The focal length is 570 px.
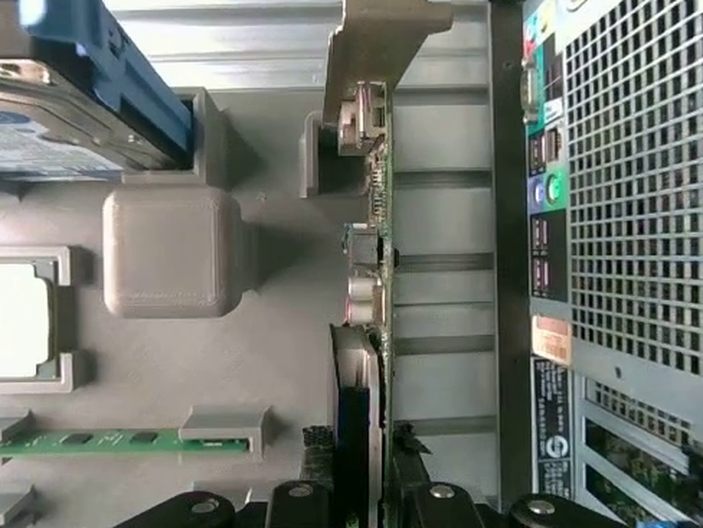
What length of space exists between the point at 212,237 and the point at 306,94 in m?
0.161

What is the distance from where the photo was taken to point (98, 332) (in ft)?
0.851

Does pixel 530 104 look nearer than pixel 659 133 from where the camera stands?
No

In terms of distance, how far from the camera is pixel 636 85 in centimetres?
17.7

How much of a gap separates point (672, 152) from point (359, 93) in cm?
8.8

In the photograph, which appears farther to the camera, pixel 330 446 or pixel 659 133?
pixel 659 133

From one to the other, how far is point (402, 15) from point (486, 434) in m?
0.217

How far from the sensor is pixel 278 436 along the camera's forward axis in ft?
0.880

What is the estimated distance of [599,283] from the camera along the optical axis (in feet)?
0.667

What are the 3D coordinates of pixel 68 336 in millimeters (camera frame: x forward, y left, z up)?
(255, 130, -33)

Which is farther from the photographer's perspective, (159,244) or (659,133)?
(659,133)

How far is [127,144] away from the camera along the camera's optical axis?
184 mm

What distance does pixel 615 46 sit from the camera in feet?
0.614

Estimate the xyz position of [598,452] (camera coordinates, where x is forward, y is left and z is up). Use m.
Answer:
(0.241, -0.105, -0.080)

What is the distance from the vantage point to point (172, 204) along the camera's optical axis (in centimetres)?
12.5

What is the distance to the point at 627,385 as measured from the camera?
0.606 feet

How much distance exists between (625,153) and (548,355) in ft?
0.315
